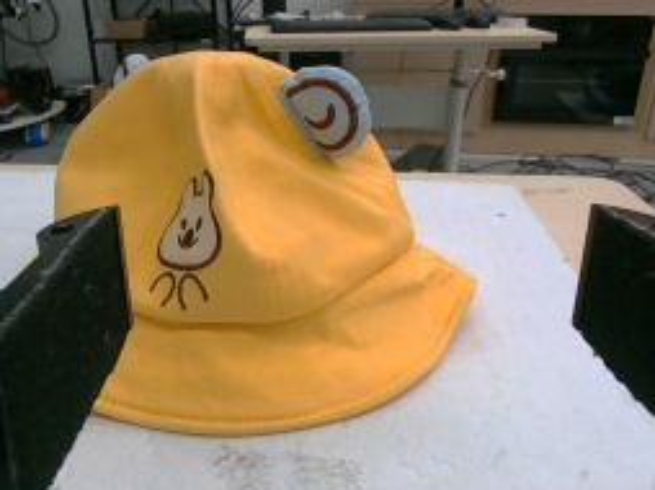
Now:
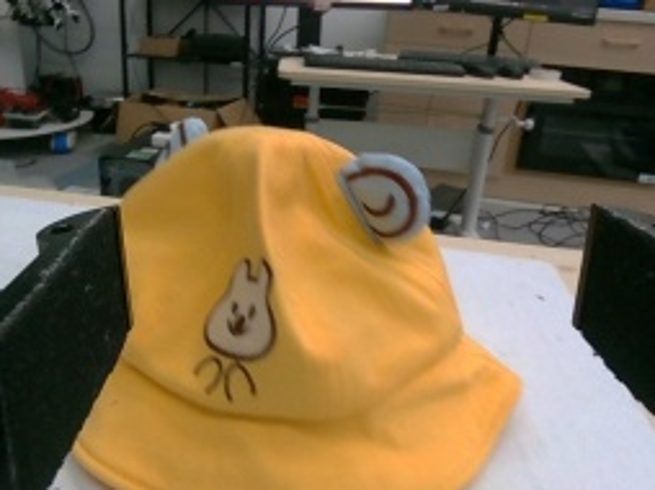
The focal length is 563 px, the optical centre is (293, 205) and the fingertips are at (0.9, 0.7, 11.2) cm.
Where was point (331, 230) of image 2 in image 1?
[276, 146]
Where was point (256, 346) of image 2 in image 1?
[204, 254]
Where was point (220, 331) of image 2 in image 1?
[171, 247]
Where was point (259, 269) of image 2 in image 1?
[203, 182]
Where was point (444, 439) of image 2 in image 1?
[401, 336]
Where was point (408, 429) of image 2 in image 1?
[365, 328]
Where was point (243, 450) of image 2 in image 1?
[202, 357]
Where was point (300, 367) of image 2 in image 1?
[248, 269]
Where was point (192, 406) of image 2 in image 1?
[150, 321]
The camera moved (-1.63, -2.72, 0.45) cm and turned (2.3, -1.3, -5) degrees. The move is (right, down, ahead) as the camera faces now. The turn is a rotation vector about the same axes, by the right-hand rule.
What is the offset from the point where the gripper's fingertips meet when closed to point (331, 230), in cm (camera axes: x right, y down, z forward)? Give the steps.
Match in image 1: (276, 146)
Lens distortion: small
With the camera's turn undone = (276, 146) rotated by (-2.3, 1.3, 5) degrees = (293, 168)
Shift in y = 168 - 230 = -62 px
Pixels from centre = 168 - 205 = -37 px
Depth = (focal length * move down - pixels from centre * move ahead) / shift = (563 * (-2.72) - (-37) * 0.45) / (-62) = (-1531.36 - (-16.65)) / (-62) = -1514.71 / (-62) = 24.4 cm
Right of the camera = (x - centre x) * depth / focal length = (331 - 293) * 24.4 / 563 = 1.6 cm
Down from the camera = (y - centre y) * depth / focal length = (230 - 205) * 24.4 / 563 = 1.1 cm
Offset = (right, down, depth) - fingertips = (1.6, 1.1, 24.4) - (0.9, 0.7, 11.2) = (0.7, 0.4, 13.2) cm
Between the fingers? no
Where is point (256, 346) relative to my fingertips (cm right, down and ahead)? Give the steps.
Match in image 1: (204, 254)
Lens distortion: small
With the camera's turn undone = (204, 254) rotated by (-2.3, 1.3, 5) degrees = (212, 269)
Shift in y = 269 - 346 = -77 px
Pixels from centre = 269 - 205 = 64 px
Depth = (focal length * move down - pixels from centre * move ahead) / shift = (563 * (-2.72) - 64 * 0.45) / (-77) = (-1531.36 - 28.8) / (-77) = -1560.16 / (-77) = 20.3 cm
Right of the camera = (x - centre x) * depth / focal length = (256 - 293) * 20.3 / 563 = -1.3 cm
Down from the camera = (y - centre y) * depth / focal length = (346 - 205) * 20.3 / 563 = 5.1 cm
Offset = (right, down, depth) - fingertips = (-1.3, 5.1, 20.3) - (0.9, 0.7, 11.2) = (-2.2, 4.4, 9.1) cm
Between the fingers? no
